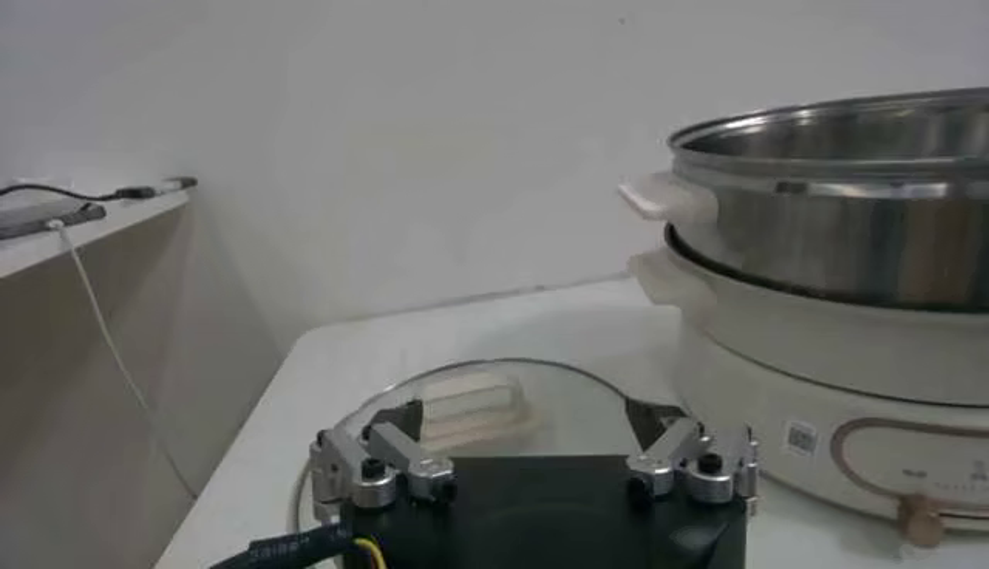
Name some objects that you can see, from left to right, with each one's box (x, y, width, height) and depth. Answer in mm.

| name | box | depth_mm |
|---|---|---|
| black cable | [0, 176, 198, 27] | 584 |
| white cable | [287, 459, 24, 74] | 383 |
| stainless steel steamer pot | [620, 88, 369, 224] | 236 |
| white electric cooker | [630, 243, 359, 303] | 276 |

